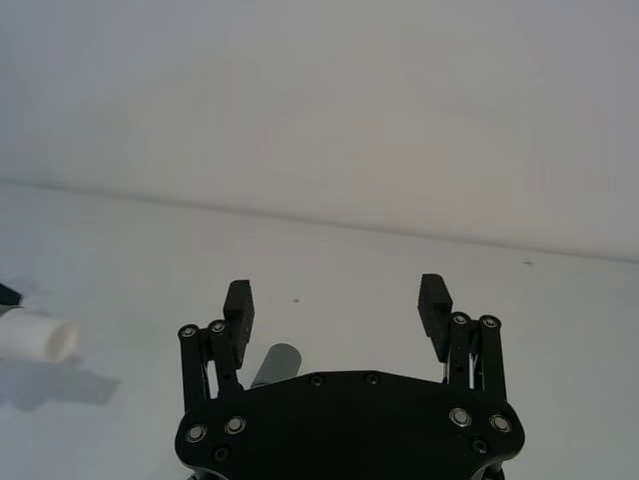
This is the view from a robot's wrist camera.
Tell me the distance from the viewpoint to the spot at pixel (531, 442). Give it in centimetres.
22.6
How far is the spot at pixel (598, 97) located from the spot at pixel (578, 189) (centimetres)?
8.9
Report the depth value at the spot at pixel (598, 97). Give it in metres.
0.344
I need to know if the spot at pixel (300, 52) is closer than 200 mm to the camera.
no
